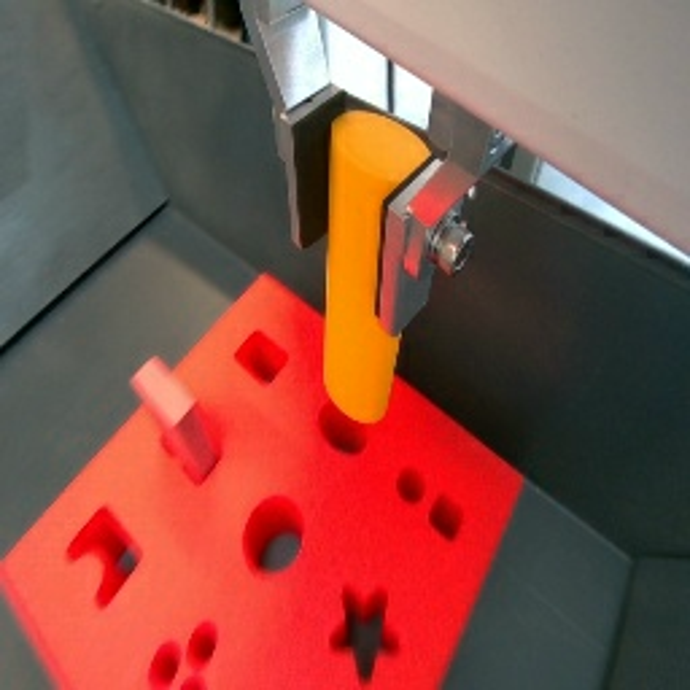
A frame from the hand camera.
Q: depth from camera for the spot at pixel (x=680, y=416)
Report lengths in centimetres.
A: Roughly 23.9 centimetres from the viewpoint.
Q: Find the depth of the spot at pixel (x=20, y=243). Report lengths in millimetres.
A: The spot at pixel (x=20, y=243) sits about 394 millimetres away.
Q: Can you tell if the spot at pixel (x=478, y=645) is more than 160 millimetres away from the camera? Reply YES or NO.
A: YES
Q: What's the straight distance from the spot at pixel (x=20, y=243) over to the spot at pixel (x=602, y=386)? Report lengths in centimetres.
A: The distance is about 49.4 centimetres.
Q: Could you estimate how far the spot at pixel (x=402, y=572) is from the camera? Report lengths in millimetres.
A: I'd say 242 millimetres.
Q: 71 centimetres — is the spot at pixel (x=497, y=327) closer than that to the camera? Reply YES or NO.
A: YES
